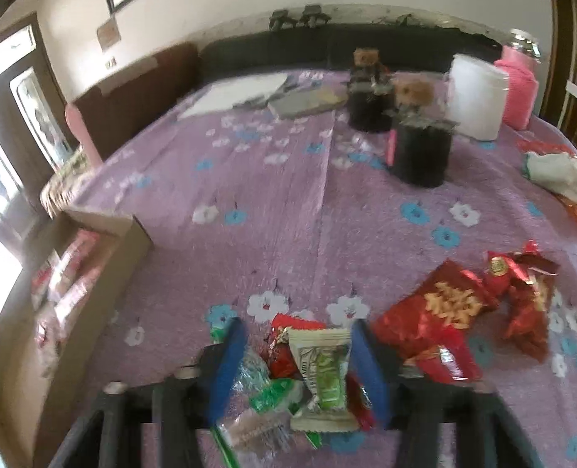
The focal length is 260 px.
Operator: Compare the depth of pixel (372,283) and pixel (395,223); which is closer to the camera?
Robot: Pixel (372,283).
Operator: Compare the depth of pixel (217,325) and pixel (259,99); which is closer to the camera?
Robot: Pixel (217,325).
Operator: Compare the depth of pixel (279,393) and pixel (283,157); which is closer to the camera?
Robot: Pixel (279,393).
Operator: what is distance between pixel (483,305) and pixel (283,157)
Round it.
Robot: Approximately 0.23 m.
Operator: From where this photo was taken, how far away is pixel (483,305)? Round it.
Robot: Approximately 0.11 m.
